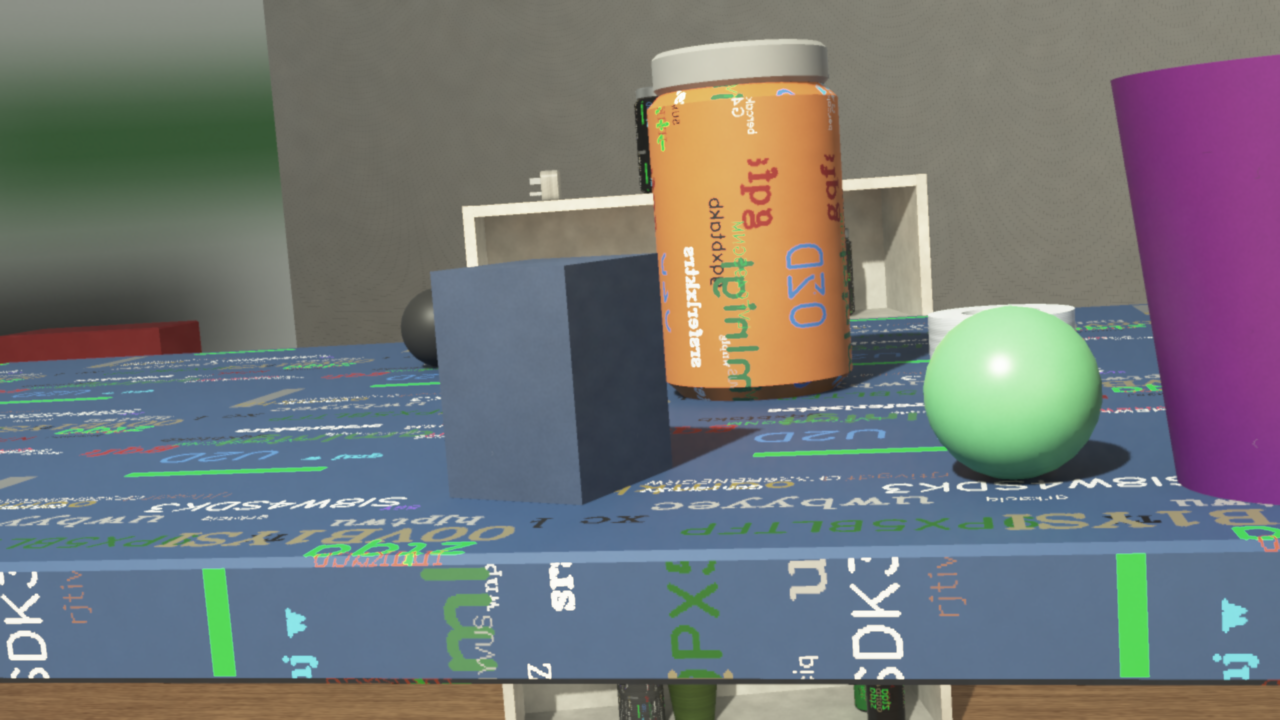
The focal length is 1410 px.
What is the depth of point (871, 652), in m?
0.296
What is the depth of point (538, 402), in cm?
35.8
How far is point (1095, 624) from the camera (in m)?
0.285
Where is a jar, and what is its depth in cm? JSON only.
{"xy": [749, 220], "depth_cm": 50.1}
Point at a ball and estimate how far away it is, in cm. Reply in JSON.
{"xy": [1013, 392], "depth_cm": 32.8}
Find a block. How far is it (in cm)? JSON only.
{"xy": [552, 377], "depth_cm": 35.5}
